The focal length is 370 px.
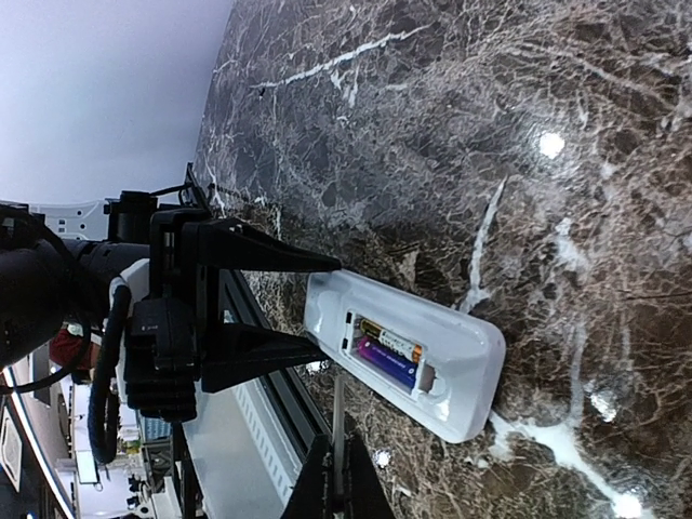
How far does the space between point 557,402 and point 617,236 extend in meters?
0.06

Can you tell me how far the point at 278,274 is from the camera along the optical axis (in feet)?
0.97

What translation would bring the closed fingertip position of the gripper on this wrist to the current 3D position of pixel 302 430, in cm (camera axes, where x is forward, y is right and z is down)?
(16.4, -2.6, 7.6)

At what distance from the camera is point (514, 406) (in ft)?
0.40

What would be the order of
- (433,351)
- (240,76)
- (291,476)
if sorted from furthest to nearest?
(240,76)
(291,476)
(433,351)

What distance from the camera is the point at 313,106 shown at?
260 mm

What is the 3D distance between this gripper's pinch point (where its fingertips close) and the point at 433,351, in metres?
0.06

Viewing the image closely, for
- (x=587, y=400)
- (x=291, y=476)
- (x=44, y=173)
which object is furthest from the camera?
(x=44, y=173)

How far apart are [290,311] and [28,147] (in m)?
0.64

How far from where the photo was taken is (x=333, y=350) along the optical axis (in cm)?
19.3

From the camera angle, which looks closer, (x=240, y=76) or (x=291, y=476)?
(x=291, y=476)

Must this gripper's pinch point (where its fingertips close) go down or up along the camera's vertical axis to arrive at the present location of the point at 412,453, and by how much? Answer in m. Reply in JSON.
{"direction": "down", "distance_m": 0.044}

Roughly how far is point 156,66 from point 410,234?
0.62 m

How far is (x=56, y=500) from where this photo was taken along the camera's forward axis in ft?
7.17

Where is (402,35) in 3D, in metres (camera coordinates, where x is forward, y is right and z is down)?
(0.177, 0.037, -0.125)

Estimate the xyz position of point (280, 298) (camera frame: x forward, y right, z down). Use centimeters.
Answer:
(29.3, -4.4, 3.1)

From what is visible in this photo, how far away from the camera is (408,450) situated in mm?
167

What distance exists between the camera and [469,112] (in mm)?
143

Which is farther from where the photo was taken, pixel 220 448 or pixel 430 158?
pixel 220 448

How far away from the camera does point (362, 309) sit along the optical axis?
0.564 feet

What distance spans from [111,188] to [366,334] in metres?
0.67

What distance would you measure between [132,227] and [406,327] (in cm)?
43.3

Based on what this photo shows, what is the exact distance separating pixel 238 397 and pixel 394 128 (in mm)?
314

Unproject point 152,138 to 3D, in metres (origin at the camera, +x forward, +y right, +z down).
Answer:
(0.617, -0.346, -0.230)

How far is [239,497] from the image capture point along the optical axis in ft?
1.26

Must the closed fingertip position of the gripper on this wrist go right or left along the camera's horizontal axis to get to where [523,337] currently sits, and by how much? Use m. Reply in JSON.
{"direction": "right", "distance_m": 0.068}

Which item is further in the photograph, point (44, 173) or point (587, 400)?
point (44, 173)
